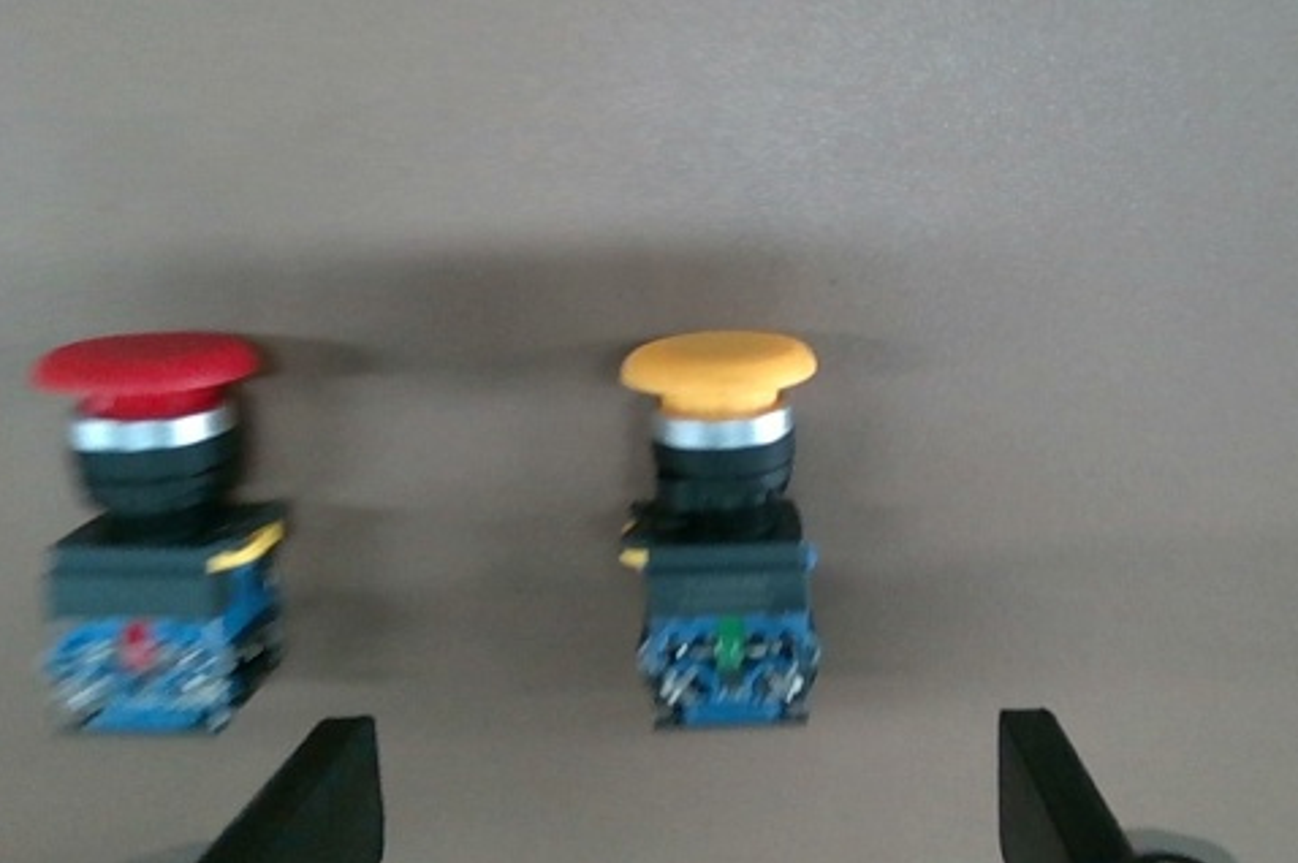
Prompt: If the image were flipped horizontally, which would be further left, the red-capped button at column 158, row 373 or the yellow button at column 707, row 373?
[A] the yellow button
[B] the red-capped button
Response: [A]

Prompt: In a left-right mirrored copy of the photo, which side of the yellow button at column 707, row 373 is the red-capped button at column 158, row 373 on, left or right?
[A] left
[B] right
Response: [B]

